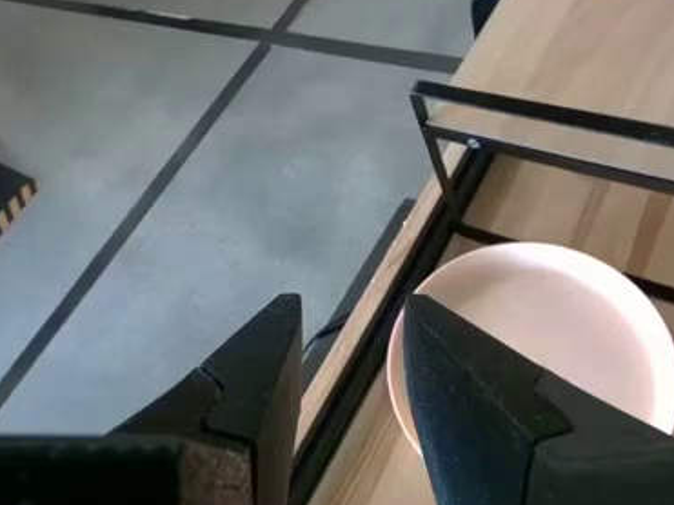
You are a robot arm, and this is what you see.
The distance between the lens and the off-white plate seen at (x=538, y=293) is 44.1 centimetres.
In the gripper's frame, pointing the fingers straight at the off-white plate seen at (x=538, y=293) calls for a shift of 16.4 centimetres right and 14.7 centimetres down.
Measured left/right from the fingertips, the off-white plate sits 16.4 centimetres right.
